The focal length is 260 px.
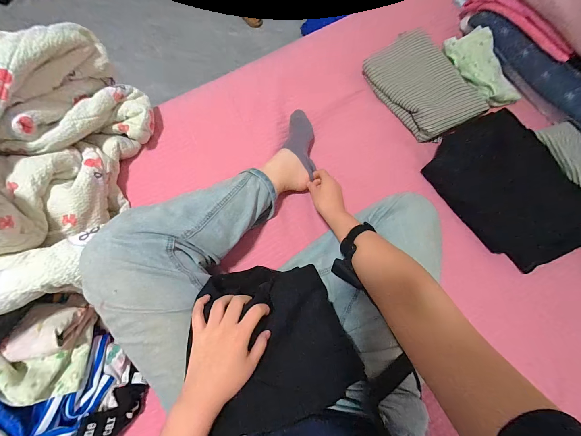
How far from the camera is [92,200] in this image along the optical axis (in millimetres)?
507

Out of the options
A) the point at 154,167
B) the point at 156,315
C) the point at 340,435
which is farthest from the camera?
the point at 154,167

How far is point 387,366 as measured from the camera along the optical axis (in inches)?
16.30

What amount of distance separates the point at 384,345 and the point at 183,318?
329 millimetres

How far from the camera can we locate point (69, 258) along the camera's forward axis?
1.289ft

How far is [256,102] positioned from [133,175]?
35.6 cm

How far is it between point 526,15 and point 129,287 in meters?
1.003

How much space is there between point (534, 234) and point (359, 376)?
50.9cm

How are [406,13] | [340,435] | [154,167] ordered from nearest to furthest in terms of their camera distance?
[340,435] → [154,167] → [406,13]

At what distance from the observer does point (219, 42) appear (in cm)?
132.8

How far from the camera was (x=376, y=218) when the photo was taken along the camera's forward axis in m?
0.483

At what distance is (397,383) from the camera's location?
40.6 cm

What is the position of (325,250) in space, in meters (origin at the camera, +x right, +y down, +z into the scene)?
(0.073, 0.068, 0.532)

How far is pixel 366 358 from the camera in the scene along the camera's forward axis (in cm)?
42.9

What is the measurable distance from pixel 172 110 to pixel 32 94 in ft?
0.899

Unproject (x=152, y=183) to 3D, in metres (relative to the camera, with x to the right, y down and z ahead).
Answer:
(-0.333, -0.082, 0.617)

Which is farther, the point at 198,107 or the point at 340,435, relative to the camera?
the point at 198,107

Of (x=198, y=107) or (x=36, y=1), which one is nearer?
(x=198, y=107)

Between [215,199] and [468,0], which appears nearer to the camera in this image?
[215,199]

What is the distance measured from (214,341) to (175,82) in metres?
1.311

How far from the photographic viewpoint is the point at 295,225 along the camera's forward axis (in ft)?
1.990

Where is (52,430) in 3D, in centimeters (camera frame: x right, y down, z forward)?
(-39.4, 35.1, 42.2)

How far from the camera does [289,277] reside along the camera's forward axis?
0.483 meters
